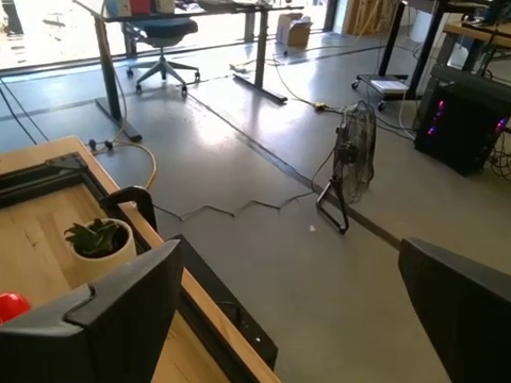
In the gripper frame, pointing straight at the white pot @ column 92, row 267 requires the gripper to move down.
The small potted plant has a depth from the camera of 0.436 m.
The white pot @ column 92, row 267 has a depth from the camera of 0.422 m.
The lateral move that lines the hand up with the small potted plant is 0.219 m to the left.
